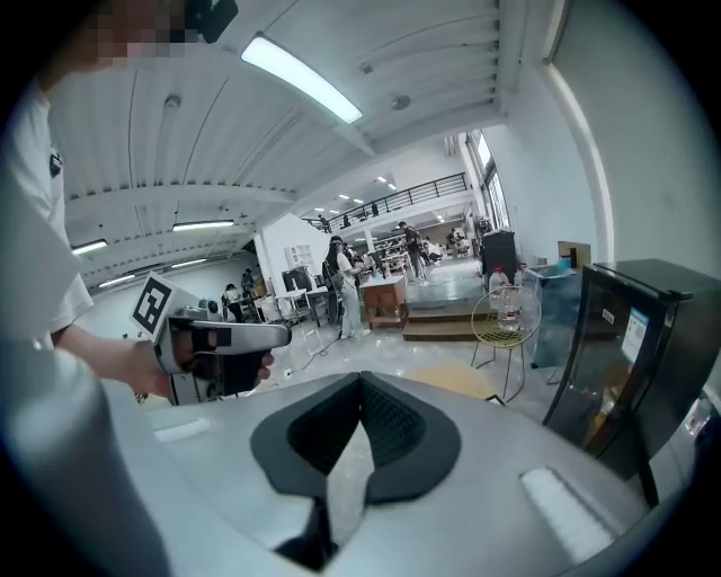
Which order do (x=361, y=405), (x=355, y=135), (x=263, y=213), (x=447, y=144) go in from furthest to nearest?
(x=447, y=144) → (x=263, y=213) → (x=355, y=135) → (x=361, y=405)

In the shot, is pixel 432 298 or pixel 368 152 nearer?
pixel 368 152

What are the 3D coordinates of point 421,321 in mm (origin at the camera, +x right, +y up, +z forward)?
(931, -488, 2386)

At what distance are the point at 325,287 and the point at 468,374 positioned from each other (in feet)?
9.506

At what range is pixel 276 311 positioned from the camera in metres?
4.426

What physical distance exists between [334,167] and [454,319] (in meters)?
3.095

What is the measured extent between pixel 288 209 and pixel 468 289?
13.099 feet

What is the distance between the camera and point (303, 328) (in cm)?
368.3

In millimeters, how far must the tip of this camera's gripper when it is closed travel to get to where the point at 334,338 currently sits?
2878

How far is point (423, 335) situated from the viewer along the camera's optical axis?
6.792ft

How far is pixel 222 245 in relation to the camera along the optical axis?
4731mm

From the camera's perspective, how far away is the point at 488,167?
335.3 cm

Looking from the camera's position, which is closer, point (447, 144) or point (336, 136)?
point (336, 136)

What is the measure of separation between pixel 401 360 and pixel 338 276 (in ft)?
4.655

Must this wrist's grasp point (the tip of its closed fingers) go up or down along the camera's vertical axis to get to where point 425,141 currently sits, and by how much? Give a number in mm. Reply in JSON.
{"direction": "up", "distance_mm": 2144}

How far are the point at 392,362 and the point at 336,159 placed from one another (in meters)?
3.150

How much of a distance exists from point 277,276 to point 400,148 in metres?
4.178

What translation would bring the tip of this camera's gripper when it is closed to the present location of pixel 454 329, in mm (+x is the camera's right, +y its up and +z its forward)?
(1223, -468, 1850)

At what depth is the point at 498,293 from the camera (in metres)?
1.777

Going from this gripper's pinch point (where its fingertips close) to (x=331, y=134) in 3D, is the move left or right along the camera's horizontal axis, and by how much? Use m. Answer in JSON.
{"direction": "left", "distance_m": 0.345}

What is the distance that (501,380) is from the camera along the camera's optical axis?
1.098 m

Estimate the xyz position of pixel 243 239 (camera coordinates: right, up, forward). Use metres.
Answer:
(-3.672, 1.574, 4.750)

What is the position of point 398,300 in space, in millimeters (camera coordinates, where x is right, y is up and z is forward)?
(597, -178, 2510)

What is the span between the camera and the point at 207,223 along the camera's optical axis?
2473 mm

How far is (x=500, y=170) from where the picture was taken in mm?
2208

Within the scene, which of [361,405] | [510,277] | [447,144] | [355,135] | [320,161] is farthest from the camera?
[447,144]
